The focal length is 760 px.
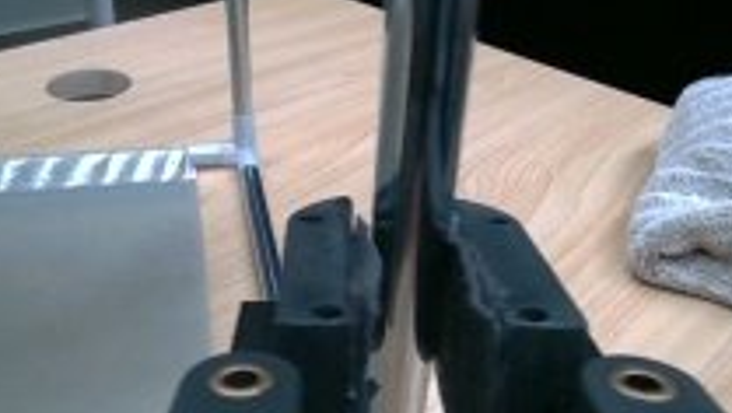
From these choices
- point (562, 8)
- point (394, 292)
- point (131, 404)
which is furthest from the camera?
point (562, 8)

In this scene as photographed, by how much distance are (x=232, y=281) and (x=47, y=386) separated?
81 millimetres

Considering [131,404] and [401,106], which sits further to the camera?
[131,404]

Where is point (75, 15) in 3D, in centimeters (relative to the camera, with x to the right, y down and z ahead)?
(-65.9, -43.1, 168.8)

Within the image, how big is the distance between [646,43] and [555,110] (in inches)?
26.86

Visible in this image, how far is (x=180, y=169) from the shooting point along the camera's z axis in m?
0.37

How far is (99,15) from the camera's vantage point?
169.6 cm

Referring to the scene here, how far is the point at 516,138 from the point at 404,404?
331 mm

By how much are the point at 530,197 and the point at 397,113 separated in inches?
11.33

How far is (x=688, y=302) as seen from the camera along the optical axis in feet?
1.01

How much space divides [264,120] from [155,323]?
0.579 feet

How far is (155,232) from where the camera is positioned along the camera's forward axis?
12.67 inches

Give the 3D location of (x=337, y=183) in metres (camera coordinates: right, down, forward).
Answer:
(-0.014, -0.011, 0.370)

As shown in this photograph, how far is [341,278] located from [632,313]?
9.48 inches

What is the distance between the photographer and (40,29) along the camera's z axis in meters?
1.65

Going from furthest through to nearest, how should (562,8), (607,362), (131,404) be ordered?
1. (562,8)
2. (131,404)
3. (607,362)

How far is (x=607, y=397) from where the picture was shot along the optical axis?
2.70 inches

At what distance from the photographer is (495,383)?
7.7cm

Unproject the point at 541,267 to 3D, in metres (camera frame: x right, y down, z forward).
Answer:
(0.020, 0.007, 0.088)

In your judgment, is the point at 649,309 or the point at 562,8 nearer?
the point at 649,309

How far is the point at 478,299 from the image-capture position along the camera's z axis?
0.278 feet

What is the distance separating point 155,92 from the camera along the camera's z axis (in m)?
0.45

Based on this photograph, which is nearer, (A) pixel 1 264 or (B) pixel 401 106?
(B) pixel 401 106
